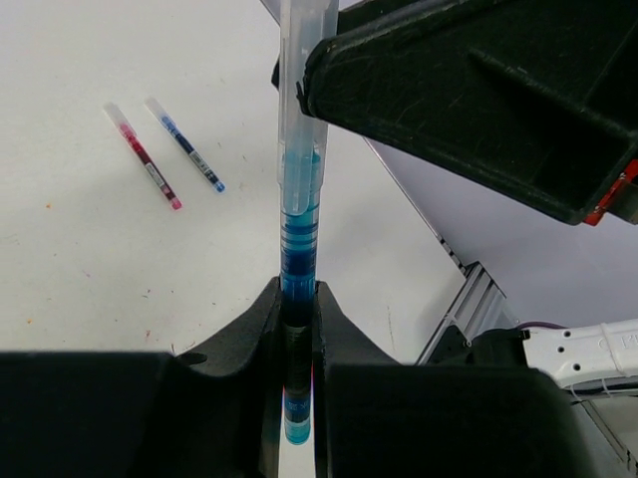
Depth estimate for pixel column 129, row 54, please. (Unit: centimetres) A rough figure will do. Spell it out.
forty-nine centimetres
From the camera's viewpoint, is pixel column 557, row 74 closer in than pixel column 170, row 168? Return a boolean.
true
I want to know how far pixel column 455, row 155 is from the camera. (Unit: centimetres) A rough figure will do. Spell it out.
nine centimetres
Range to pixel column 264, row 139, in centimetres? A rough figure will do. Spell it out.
fifty-seven centimetres
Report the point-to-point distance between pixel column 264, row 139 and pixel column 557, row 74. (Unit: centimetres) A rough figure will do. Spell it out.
fifty-one centimetres
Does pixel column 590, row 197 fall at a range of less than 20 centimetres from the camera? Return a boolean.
true
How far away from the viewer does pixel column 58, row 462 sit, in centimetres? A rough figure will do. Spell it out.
three centimetres
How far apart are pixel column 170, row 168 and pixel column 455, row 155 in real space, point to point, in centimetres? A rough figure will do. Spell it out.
forty-two centimetres
